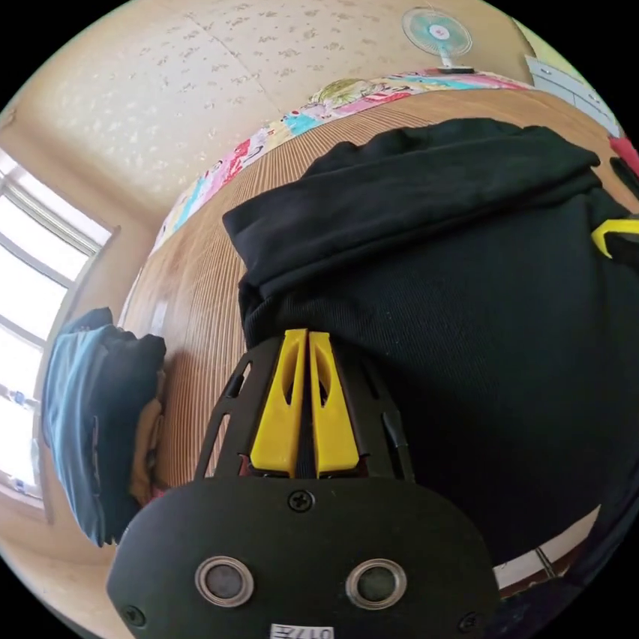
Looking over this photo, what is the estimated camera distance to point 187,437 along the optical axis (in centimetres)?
23.9

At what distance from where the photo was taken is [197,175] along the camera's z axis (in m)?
1.360

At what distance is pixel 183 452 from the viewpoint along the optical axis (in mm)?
227

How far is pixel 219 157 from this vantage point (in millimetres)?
1281
